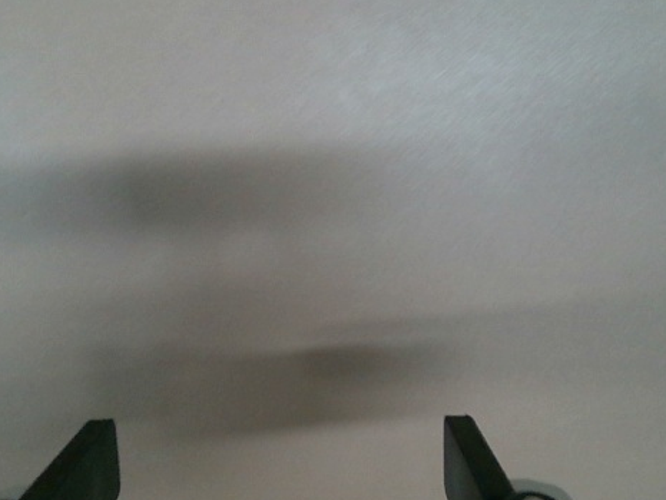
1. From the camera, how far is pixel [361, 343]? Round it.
22 centimetres
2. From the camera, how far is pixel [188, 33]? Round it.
20 centimetres
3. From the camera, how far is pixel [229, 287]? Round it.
21 centimetres
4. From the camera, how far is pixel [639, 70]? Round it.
20 centimetres
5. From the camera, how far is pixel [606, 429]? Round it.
23 centimetres
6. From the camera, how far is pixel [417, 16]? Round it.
20 centimetres
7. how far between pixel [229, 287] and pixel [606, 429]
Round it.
16 centimetres
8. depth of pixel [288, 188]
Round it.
21 centimetres
